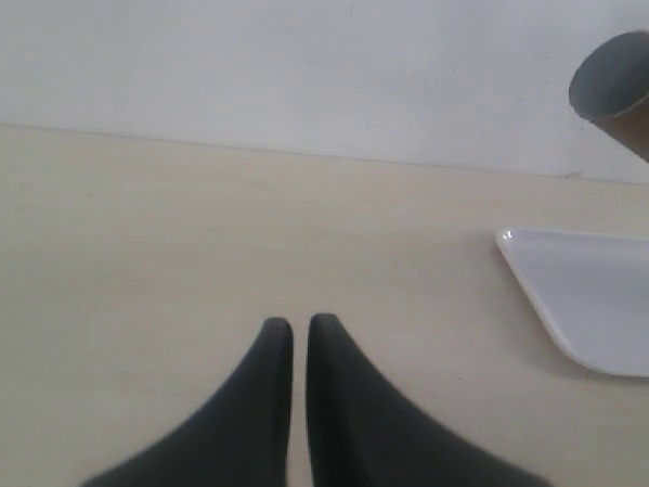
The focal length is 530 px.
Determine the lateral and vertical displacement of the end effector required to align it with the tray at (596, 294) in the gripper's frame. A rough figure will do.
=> 26cm to the right and 14cm down.
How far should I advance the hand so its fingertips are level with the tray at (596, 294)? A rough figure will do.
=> Roughly 32cm.
